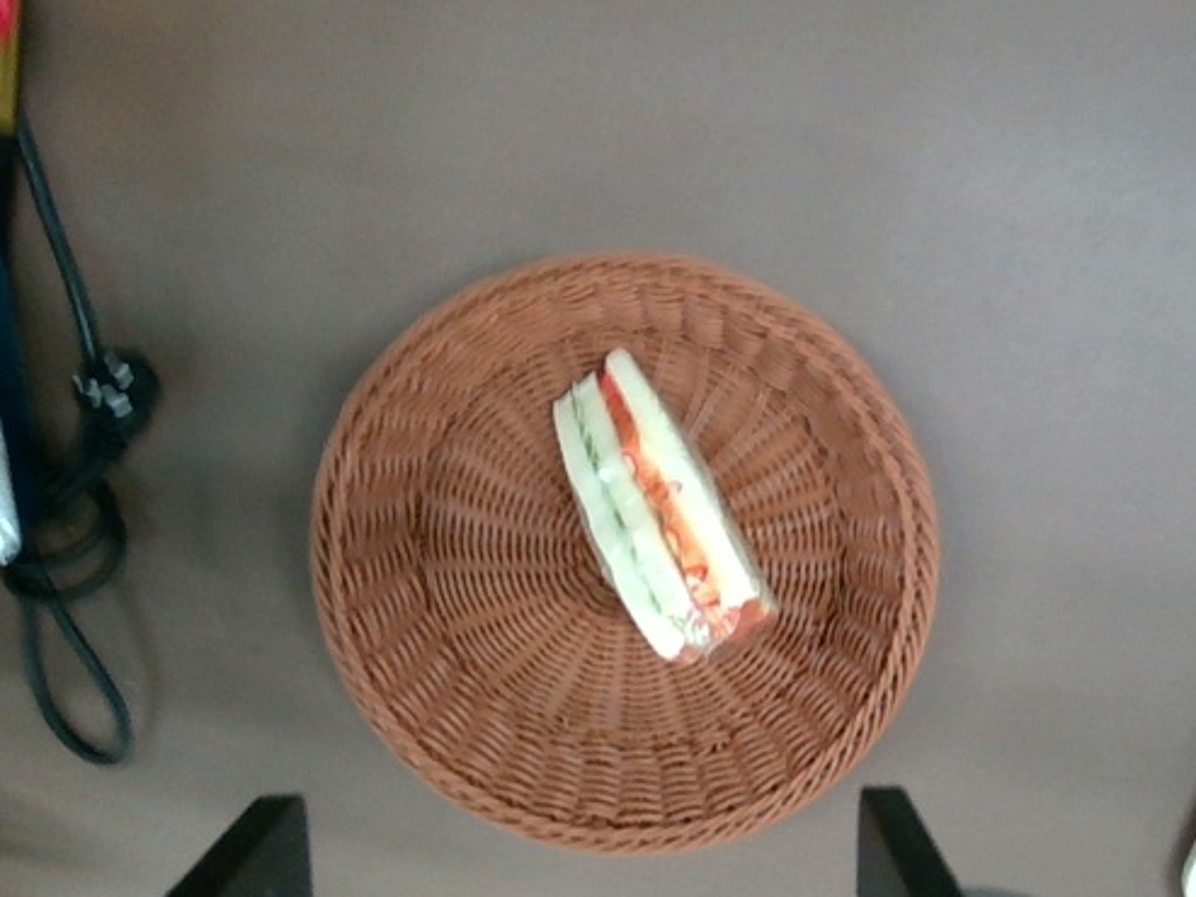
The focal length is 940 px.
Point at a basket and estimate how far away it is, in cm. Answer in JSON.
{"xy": [433, 626], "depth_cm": 48.8}
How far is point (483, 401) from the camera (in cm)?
46.5
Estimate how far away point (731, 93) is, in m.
0.446
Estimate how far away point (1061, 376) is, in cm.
47.2
